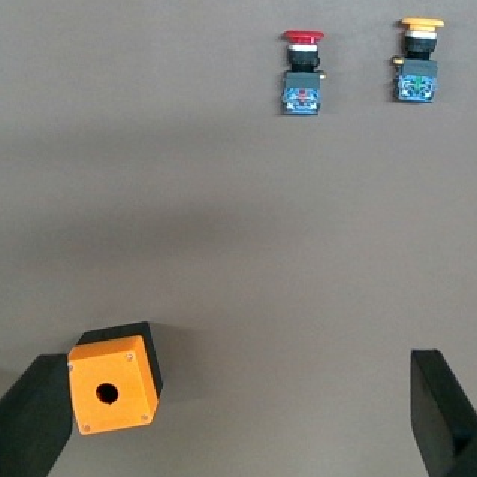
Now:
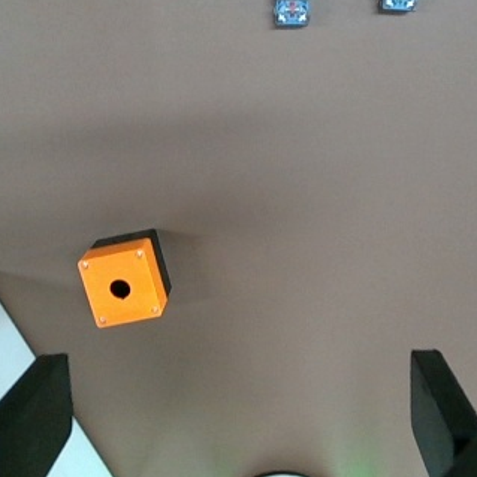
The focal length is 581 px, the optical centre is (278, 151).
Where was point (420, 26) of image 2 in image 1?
[437, 116]
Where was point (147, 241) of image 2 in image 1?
[138, 339]
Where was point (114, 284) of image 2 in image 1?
[101, 388]
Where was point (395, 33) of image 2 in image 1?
[411, 124]
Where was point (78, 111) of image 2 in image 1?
[70, 195]
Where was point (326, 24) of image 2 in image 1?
[337, 112]
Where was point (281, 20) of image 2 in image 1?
[290, 108]
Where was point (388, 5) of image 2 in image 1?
[403, 95]
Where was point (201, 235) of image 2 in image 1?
[197, 330]
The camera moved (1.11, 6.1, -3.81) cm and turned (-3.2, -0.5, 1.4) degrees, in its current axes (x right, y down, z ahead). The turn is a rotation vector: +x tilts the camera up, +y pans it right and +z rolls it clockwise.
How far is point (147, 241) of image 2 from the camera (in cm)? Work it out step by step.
Same point in image 1: (138, 339)
Lens distortion: small
Without the rotation = (138, 339) rotated by (3.2, 0.5, -1.4) degrees = (150, 307)
Parallax in y = 307 - 241 = 66 px
Pixels from centre = 307 - 151 = 156 px
Depth = (focal length * move down - pixels from centre * move ahead) / parallax = (581 * 6.1 - 156 * (-3.81)) / 66 = (3544.1 - (-594.36)) / 66 = 4138.46 / 66 = 62.7 cm
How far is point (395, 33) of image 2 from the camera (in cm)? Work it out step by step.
Same point in image 1: (411, 124)
Lens distortion: small
Without the rotation = (411, 124) rotated by (3.2, 0.5, -1.4) degrees = (416, 88)
Parallax in y = 88 - 33 = 55 px
Pixels from centre = 88 - 151 = -63 px
Depth = (focal length * move down - pixels from centre * move ahead) / parallax = (581 * 6.1 - (-63) * (-3.81)) / 55 = (3544.1 - 240.03) / 55 = 3304.07 / 55 = 60.1 cm
